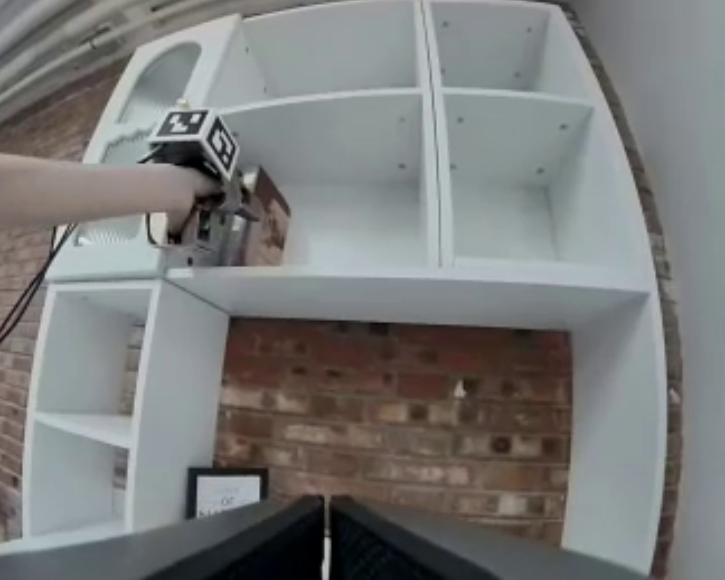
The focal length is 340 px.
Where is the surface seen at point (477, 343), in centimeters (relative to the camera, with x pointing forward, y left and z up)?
(68.8, -24.2, -10.8)

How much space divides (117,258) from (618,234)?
77.0 cm

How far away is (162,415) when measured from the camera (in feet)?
1.448

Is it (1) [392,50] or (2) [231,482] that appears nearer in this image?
(2) [231,482]

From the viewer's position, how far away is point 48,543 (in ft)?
1.153

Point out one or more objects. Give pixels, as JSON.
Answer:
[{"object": "book", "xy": [260, 218]}]

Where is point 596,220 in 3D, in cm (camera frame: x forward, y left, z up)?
(50.9, -38.3, 12.1)

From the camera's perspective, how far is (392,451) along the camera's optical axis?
63.1 cm

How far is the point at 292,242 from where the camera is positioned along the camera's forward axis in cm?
72.9

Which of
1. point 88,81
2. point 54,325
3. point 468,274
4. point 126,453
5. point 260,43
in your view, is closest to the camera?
point 468,274

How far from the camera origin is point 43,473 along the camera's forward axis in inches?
16.04

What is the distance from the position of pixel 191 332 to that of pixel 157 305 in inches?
3.92

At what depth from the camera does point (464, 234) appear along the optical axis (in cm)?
69.8

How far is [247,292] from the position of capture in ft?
1.739

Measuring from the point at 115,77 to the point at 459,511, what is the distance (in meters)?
2.103

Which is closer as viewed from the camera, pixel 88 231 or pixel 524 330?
pixel 88 231

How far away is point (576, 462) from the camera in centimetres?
52.0

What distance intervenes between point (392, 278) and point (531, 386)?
431 millimetres
